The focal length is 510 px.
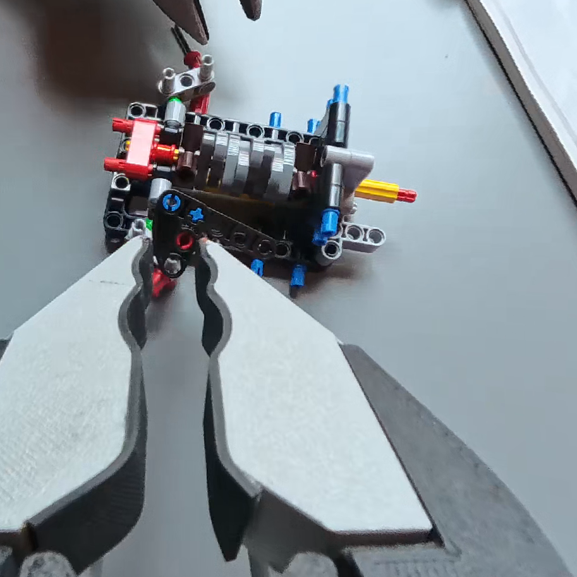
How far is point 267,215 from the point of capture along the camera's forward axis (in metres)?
0.191

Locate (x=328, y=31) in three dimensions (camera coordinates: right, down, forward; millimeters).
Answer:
(14, -115, 240)

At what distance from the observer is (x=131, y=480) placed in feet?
0.235

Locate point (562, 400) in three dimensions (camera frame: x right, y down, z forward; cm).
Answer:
(9.5, 4.2, 21.4)

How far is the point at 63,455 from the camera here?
0.067 meters

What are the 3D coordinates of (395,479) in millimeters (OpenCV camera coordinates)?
(13, 27, 75)

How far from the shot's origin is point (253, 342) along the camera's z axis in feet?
0.317

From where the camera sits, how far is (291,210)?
0.189 metres

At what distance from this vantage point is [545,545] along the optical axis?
0.233ft

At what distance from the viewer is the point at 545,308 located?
0.733 feet

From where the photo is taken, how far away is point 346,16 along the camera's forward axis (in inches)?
9.61

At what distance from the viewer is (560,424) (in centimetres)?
21.1
